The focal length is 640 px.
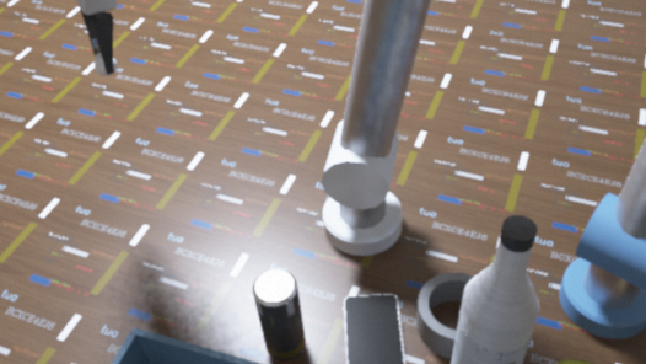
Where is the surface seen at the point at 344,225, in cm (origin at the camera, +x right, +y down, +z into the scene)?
(3.1, 6.3, 92.6)

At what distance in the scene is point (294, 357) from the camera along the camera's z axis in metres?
0.810

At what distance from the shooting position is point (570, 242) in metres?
0.924

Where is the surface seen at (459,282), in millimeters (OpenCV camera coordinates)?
(180, 131, 834)

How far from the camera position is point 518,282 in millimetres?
597

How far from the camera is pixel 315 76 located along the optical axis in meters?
1.243

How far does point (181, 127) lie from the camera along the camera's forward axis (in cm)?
116.0

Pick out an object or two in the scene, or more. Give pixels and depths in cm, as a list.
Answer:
- phone (375,346): 81.5 cm

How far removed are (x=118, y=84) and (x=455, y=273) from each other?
2.572ft

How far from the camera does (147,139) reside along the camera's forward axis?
3.743 ft

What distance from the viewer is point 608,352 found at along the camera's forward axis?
0.799 metres

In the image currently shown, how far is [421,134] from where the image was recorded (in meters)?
1.107
